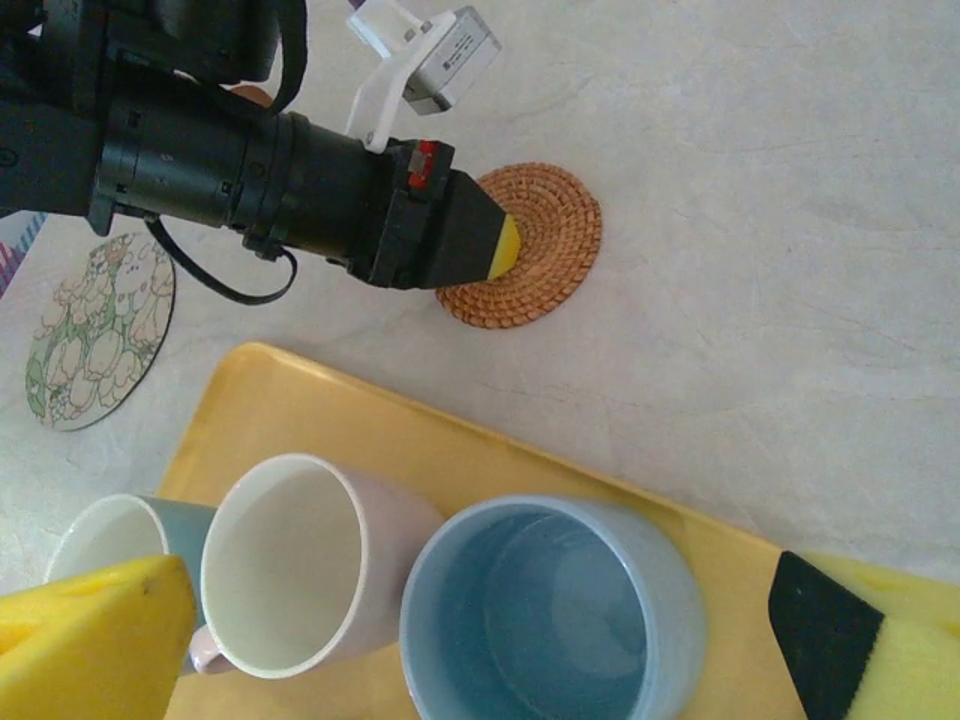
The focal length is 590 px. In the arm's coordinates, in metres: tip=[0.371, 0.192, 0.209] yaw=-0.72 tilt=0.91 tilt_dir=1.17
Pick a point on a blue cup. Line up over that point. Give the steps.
Blue cup: at (549, 617)
Where the gripper would land: (650, 595)
Offset right in the picture ≈ -0.046 m
Offset up in the picture ≈ -0.008 m
Picture right, in the arm's axes = (cos(yaw), sin(yaw)) = (cos(-0.72), sin(-0.72)) = (0.752, -0.659)
Picture up, in the arm's axes = (-sin(yaw), cos(yaw)) = (0.659, 0.752)
Move = offset right × picture right + offset up × picture up = -0.046 × (0.752, -0.659) + (-0.008) × (0.659, 0.752) = (-0.040, 0.024) m
New position = tip + move = (0.371, 0.192) + (-0.040, 0.024) = (0.331, 0.216) m
Distance to move = √((-0.040)² + 0.024²) = 0.047 m
Lined up before moving (within 0.02 m)? 0.047 ≥ 0.02, so no
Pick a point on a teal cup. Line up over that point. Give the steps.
Teal cup: at (99, 534)
Where the gripper would land: (650, 595)
Offset right in the picture ≈ -0.244 m
Offset up in the picture ≈ 0.029 m
Picture right, in the arm's axes = (cos(yaw), sin(yaw)) = (cos(-0.72), sin(-0.72)) = (0.752, -0.659)
Picture up, in the arm's axes = (-sin(yaw), cos(yaw)) = (0.659, 0.752)
Move = offset right × picture right + offset up × picture up = -0.244 × (0.752, -0.659) + 0.029 × (0.659, 0.752) = (-0.164, 0.183) m
New position = tip + move = (0.371, 0.192) + (-0.164, 0.183) = (0.207, 0.375) m
Distance to move = √((-0.164)² + 0.183²) = 0.246 m
Lined up before moving (within 0.02 m)? 0.246 ≥ 0.02, so no
